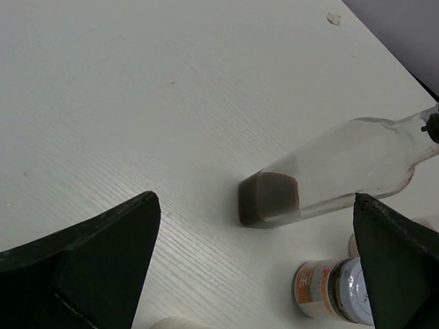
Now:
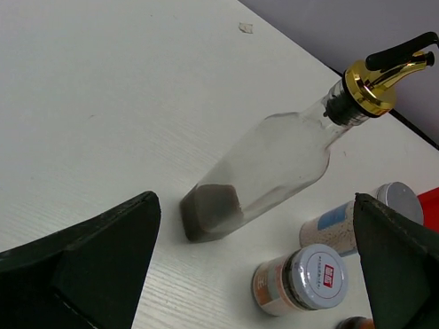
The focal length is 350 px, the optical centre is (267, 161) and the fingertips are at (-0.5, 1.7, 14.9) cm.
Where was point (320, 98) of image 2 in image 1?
[422, 111]
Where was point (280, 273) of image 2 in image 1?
[327, 277]
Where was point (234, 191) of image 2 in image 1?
[296, 185]
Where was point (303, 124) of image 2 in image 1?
[395, 135]
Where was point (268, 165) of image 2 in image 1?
[343, 168]
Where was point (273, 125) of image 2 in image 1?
[359, 129]
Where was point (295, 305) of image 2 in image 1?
[336, 313]
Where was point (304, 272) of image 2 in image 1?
[353, 283]
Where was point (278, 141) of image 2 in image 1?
[362, 147]
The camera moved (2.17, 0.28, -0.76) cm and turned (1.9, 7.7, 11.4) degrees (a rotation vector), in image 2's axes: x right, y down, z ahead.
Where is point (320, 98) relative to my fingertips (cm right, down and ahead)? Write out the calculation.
Match in image 1: (422, 111)
Lens distortion: small
With the camera's turn undone = (422, 111) rotated by (-1.9, -7.7, -11.4) degrees = (357, 101)
Disparity in x = 357 - 320 = 37 px
Pixels from centre = 357 - 267 = 90 px
Depth = (focal length * move right - pixels from centre * move ahead) / disparity = (350 * 2.17 - 90 * (-0.76)) / 37 = (759.5 - (-68.4)) / 37 = 827.9 / 37 = 22.4 cm
Right of the camera = (x - centre x) * depth / focal length = (320 - 267) * 22.4 / 350 = 3.4 cm
Down from the camera = (y - centre y) * depth / focal length = (98 - 161) * 22.4 / 350 = -4.0 cm
From the fingertips = (right, down, depth) - fingertips = (3.4, -4.0, 22.4) - (-0.5, 1.7, 14.9) = (3.9, -5.7, 7.5) cm
Would closing now pinch that exact spot? no
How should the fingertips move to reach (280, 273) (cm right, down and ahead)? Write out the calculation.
Match in image 1: (327, 277)
Lens distortion: small
With the camera's turn undone = (327, 277) rotated by (-1.9, -7.7, -11.4) degrees = (303, 278)
Disparity in x = 303 - 280 = 23 px
Pixels from centre = 303 - 267 = 36 px
Depth = (focal length * move right - pixels from centre * move ahead) / disparity = (350 * 2.17 - 36 * (-0.76)) / 23 = (759.5 - (-27.36)) / 23 = 786.86 / 23 = 34.2 cm
Right of the camera = (x - centre x) * depth / focal length = (280 - 267) * 34.2 / 350 = 1.3 cm
Down from the camera = (y - centre y) * depth / focal length = (273 - 161) * 34.2 / 350 = 10.9 cm
From the fingertips = (right, down, depth) - fingertips = (1.3, 10.9, 34.2) - (-0.5, 1.7, 14.9) = (1.8, 9.2, 19.3) cm
Would closing now pinch that exact spot? no
